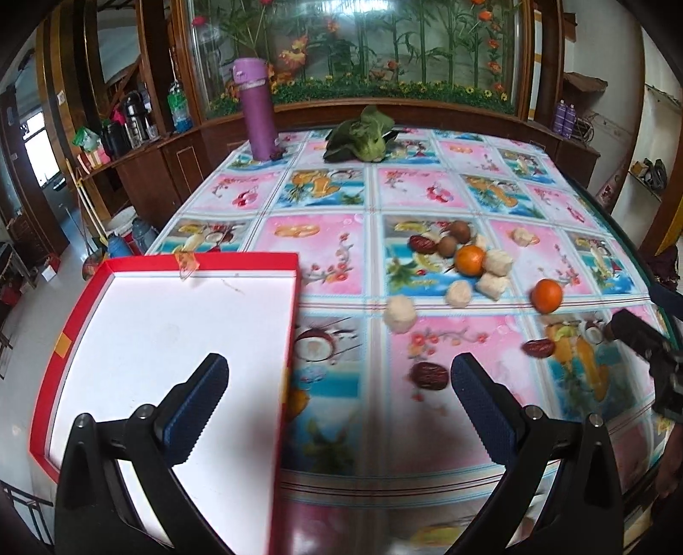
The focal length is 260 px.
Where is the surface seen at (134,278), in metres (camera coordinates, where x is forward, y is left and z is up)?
(0.244, 0.247, 0.000)

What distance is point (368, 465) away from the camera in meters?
0.134

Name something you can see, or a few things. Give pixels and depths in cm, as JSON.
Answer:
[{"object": "fruit-strewn tablecloth", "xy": [325, 265], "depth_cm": 26.2}]

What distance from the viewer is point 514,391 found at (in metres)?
0.156

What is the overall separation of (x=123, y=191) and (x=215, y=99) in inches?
43.24

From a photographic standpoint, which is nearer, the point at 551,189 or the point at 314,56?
the point at 551,189

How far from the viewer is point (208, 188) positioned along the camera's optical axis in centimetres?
39.7

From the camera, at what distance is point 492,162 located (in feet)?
1.465

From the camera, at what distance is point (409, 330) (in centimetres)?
20.4

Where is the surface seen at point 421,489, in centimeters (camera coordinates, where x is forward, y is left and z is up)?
(11.9, -5.0, -13.1)

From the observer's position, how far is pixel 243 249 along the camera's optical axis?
0.288 m

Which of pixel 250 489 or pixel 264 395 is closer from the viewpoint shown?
pixel 250 489

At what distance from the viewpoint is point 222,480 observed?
119 mm

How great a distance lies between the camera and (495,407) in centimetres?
6.8

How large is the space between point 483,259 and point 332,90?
1262 millimetres

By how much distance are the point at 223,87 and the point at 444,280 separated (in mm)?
1470

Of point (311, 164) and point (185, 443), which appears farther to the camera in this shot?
point (311, 164)

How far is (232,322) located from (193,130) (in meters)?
1.372
